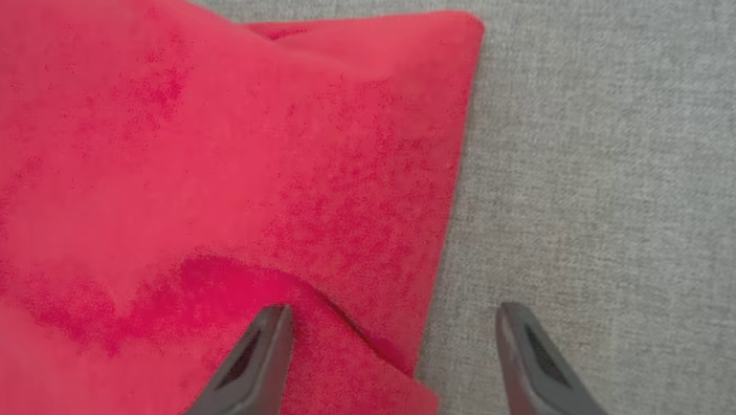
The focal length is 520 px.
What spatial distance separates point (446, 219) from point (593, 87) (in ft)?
0.16

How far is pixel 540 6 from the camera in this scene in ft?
0.44

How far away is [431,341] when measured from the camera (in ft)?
0.41

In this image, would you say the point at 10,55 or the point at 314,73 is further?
the point at 10,55

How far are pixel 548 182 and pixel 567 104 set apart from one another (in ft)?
0.07

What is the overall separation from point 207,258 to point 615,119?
10.0cm

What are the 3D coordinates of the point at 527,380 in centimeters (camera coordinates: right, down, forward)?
(2.6, 2.8, 7.9)

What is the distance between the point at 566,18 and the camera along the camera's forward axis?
13.2 cm

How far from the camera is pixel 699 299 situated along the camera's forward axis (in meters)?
0.11

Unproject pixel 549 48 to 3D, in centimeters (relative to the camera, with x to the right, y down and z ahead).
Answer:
(4.6, -4.0, 13.1)

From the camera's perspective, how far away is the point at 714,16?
0.400 ft

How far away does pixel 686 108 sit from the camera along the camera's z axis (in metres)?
0.12

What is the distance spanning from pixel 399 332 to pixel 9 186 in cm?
10.3

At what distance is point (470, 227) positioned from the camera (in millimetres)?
127

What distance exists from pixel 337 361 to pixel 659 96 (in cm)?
9.7

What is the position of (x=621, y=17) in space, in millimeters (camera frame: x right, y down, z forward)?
(63, -47, 128)

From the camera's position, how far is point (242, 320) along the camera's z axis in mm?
113

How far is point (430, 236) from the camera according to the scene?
118 millimetres

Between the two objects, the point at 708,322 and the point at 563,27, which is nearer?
the point at 708,322

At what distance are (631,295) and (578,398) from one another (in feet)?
0.16
